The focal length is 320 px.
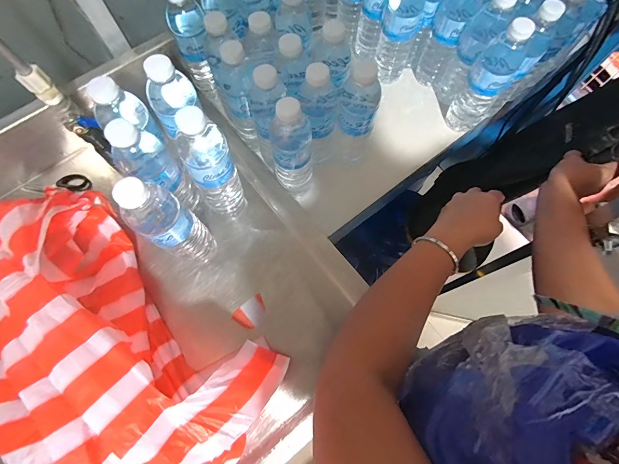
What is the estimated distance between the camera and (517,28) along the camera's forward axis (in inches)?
17.61

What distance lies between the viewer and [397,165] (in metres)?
0.634

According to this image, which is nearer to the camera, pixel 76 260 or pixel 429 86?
pixel 76 260

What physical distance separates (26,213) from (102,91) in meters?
0.166

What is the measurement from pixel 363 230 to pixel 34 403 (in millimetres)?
840

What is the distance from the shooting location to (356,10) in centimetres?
62.1

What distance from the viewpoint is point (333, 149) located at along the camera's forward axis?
607mm

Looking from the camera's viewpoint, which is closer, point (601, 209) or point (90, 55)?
point (601, 209)

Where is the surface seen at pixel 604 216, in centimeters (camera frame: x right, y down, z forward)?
(39.3, -2.0, 43.0)

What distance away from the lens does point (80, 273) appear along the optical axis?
481 mm

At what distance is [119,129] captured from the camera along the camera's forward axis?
1.141 ft

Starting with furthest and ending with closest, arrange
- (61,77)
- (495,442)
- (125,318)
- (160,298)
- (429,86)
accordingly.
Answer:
(429,86), (61,77), (160,298), (125,318), (495,442)

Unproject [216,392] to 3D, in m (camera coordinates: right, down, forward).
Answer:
(-0.097, 0.168, 0.337)

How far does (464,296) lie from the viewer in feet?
4.005

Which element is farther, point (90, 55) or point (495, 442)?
point (90, 55)

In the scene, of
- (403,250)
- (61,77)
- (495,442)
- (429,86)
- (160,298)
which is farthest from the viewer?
(403,250)

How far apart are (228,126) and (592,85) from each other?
2.099 meters

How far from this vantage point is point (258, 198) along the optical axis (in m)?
0.541

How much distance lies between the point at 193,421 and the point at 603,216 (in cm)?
56.1

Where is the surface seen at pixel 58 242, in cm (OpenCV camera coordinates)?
(-34.1, 1.4, 44.0)

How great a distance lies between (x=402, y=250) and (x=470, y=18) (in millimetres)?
651

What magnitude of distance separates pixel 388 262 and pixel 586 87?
5.274 feet

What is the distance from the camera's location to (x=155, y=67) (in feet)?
1.225
